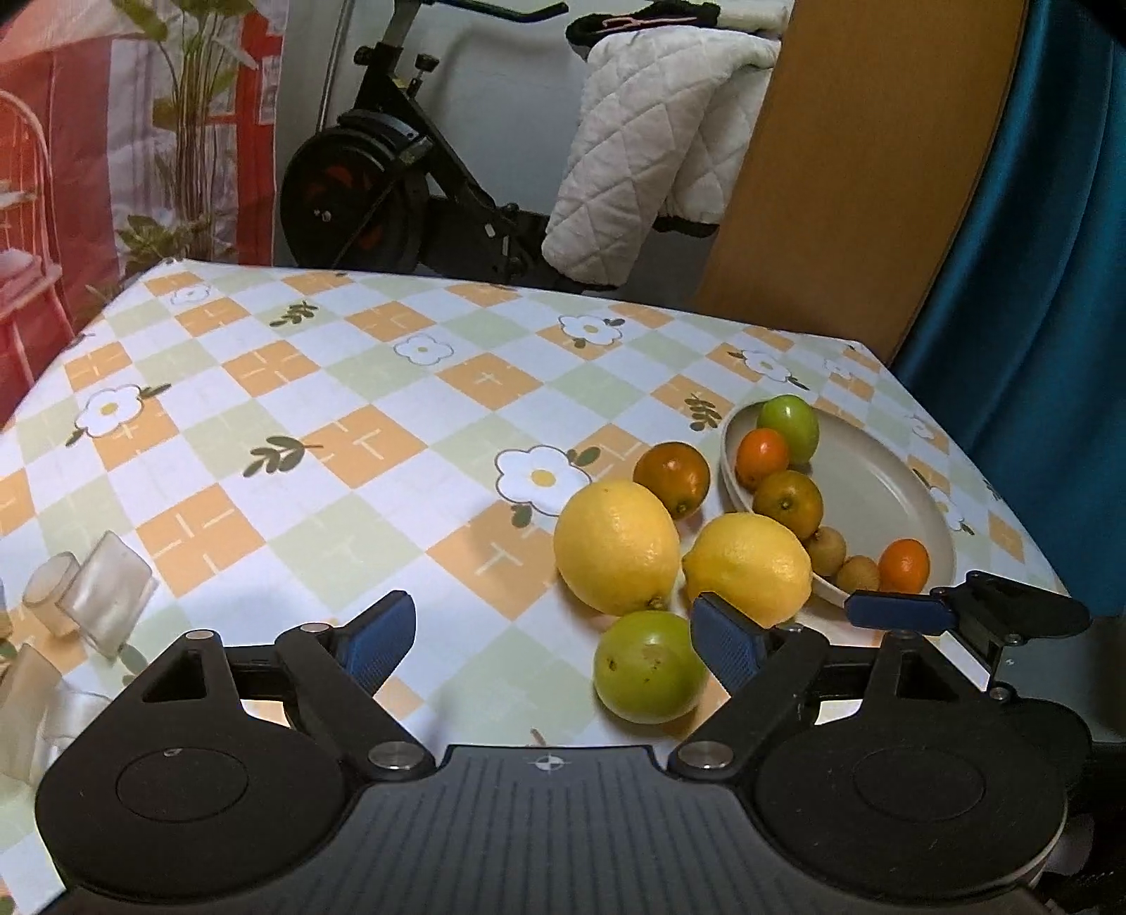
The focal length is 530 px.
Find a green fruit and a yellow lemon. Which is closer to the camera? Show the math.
Green fruit: at (651, 675), depth ≈ 17.9 cm
Yellow lemon: at (616, 535), depth ≈ 21.5 cm
Compare the depths: 17.9 < 21.5
Closer: green fruit
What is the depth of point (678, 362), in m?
0.44
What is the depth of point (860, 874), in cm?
3.5
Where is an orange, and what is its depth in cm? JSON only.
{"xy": [905, 564], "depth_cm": 26.1}
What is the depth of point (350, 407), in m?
0.31
